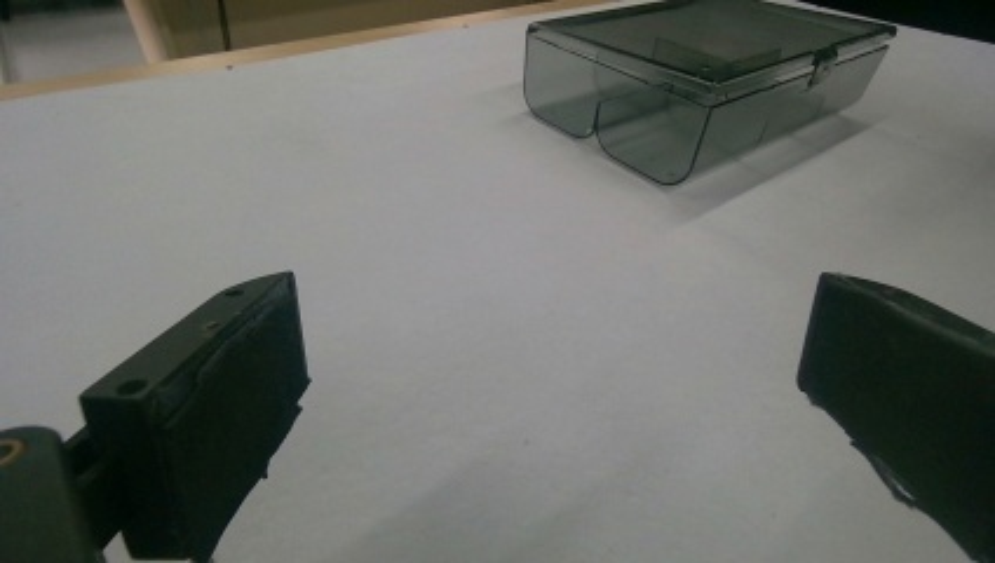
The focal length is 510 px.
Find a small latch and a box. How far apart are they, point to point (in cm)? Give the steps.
Small latch: pixel (822, 69), depth: about 26.3 cm
Box: pixel (705, 83), depth: about 21.5 cm
Offset in the image plane: about 8.6 cm
Depth offset = 26.3 - 21.5 = 4.8 cm
Distance = sqrt(offset in the image plane^2 + depth offset^2) = sqrt(8.6^2 + 4.8^2) = 9.8 cm
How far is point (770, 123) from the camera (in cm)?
26.0
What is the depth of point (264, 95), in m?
0.329
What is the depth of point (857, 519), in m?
0.129
